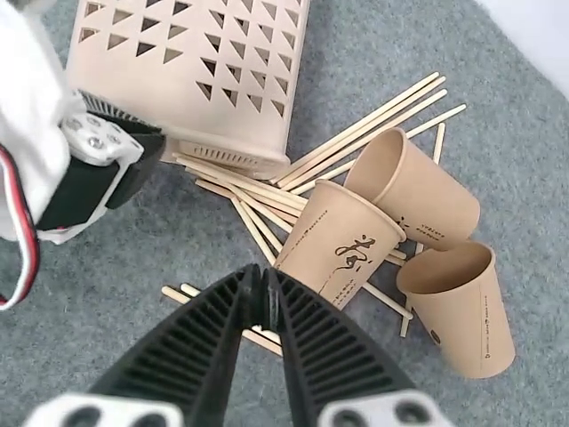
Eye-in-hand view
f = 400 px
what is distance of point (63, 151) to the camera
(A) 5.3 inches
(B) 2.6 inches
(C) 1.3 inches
(A) 5.3 inches
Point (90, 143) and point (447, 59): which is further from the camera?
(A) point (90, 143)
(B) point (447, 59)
(B) point (447, 59)
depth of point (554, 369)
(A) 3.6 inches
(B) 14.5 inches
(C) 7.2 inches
(B) 14.5 inches
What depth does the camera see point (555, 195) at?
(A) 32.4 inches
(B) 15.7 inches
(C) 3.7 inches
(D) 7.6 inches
(B) 15.7 inches
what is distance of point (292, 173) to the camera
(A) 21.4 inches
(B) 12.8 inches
(B) 12.8 inches
